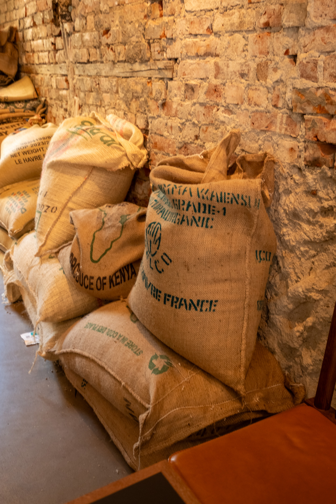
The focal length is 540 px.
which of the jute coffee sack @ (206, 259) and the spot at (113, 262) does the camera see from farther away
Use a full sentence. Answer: Of the jute coffee sack @ (206, 259) and the spot at (113, 262), the one farther from the camera is the spot at (113, 262).
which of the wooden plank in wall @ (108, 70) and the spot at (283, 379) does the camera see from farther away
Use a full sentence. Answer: Of the wooden plank in wall @ (108, 70) and the spot at (283, 379), the one farther from the camera is the wooden plank in wall @ (108, 70).
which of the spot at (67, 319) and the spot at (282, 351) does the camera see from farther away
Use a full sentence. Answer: Of the spot at (67, 319) and the spot at (282, 351), the one farther from the camera is the spot at (67, 319).
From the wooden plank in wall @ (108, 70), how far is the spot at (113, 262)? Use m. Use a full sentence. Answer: As the crow flies, the wooden plank in wall @ (108, 70) to the spot at (113, 262) is 1.25m.
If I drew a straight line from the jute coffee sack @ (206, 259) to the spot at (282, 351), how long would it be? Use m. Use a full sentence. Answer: A string stretched from the jute coffee sack @ (206, 259) to the spot at (282, 351) would measure 0.49m.
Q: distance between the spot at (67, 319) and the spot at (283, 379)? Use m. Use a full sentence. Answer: The Euclidean distance from the spot at (67, 319) to the spot at (283, 379) measures 0.98m.
